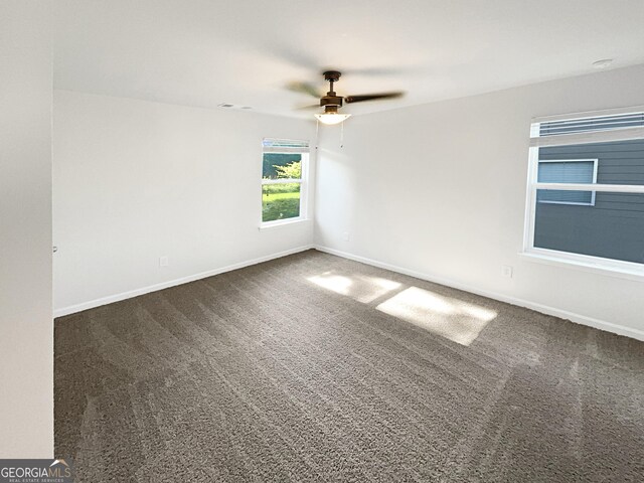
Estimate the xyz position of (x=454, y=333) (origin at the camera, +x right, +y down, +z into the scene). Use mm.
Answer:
(1221, 850, 3330)

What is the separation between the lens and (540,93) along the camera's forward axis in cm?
354

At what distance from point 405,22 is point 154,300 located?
361cm

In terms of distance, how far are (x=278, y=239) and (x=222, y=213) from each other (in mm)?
1123

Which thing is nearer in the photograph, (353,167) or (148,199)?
(148,199)

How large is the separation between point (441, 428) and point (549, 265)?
7.94 ft

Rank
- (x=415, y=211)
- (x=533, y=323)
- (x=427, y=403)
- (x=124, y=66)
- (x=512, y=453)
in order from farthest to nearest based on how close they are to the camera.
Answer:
(x=415, y=211) → (x=533, y=323) → (x=124, y=66) → (x=427, y=403) → (x=512, y=453)

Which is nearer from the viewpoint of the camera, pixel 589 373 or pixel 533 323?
pixel 589 373

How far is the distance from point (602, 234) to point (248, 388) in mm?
3590

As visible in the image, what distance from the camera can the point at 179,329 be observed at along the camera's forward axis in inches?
131

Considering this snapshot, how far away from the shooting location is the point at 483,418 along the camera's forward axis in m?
2.20

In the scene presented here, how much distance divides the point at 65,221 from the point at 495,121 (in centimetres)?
456

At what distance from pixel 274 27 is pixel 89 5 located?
0.94 m

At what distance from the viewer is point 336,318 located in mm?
3637

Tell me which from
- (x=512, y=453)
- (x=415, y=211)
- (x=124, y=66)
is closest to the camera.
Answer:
(x=512, y=453)

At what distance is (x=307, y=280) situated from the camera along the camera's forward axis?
4781mm

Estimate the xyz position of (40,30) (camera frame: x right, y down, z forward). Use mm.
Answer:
(-615, -461, 789)

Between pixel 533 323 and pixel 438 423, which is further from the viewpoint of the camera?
pixel 533 323

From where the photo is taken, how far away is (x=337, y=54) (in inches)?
100

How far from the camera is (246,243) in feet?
17.5

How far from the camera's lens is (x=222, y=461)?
1.85 metres

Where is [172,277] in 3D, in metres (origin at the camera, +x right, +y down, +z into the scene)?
(-1.88, 0.45, 4.54)

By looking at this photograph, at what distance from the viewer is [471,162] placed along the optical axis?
4.19m
